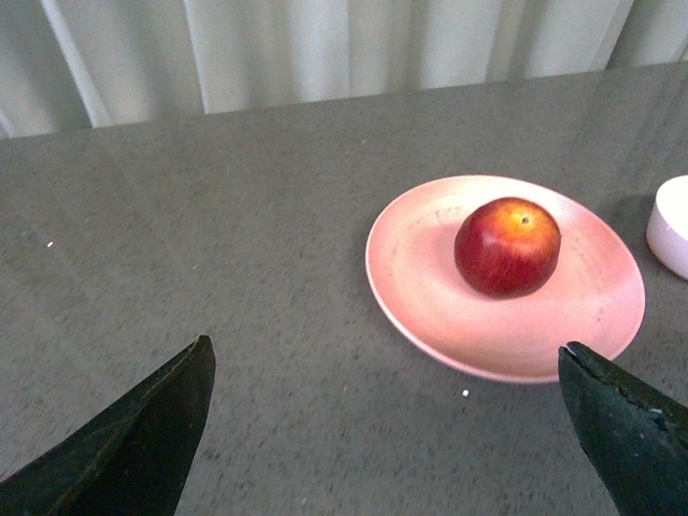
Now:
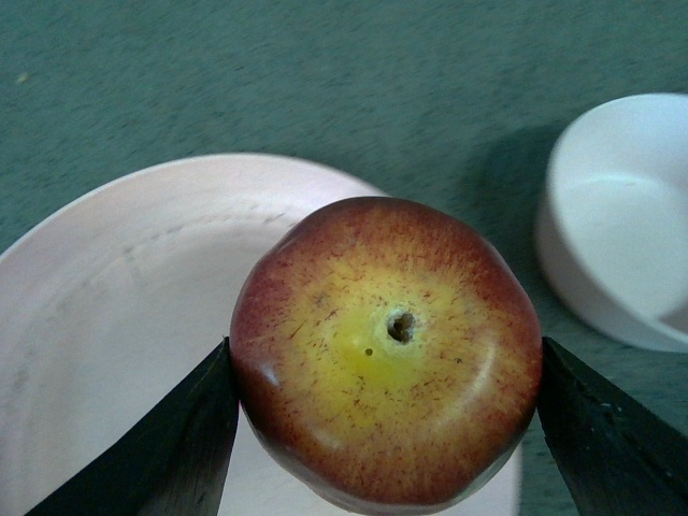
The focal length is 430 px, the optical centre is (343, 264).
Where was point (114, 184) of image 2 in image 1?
[441, 181]
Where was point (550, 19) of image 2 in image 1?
[650, 148]
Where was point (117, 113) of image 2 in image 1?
[415, 161]
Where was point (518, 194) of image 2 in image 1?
[634, 221]
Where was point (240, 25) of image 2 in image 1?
[472, 132]
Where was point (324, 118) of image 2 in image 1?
[524, 177]
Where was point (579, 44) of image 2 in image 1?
[668, 161]
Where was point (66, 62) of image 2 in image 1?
[384, 138]
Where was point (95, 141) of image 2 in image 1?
[406, 171]
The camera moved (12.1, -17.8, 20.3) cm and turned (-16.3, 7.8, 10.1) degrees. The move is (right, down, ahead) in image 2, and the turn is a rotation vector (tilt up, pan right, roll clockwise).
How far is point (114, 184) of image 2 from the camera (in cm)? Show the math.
Match in image 1: (441, 181)
Lens distortion: small
Corrected for the turn = (441, 181) rotated by (16.3, -7.8, -10.1) degrees = (359, 34)
Shift in x = 359 - 114 = 245 px
Pixels from centre = 359 - 343 = 16 px
Depth = (focal length × move right - pixels from centre × move ahead) / shift = (430 × 12.1 - 16 × 20.3) / 245 = (5203 - 324.8) / 245 = 4878.2 / 245 = 19.9 cm
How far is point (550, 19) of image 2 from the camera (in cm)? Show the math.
Match in image 1: (650, 148)
Lens distortion: small
Corrected for the turn = (650, 148) rotated by (16.3, -7.8, -10.1) degrees = (568, -34)
Shift in y = -34 - 19 = -53 px
Pixels from centre = -34 - 264 = -298 px
Depth = (focal length × move down - pixels from centre × move ahead) / shift = (430 × (-17.8) - (-298) × 20.3) / (-53) = (-7654 - (-6049.4)) / (-53) = -1604.6 / (-53) = 30.3 cm
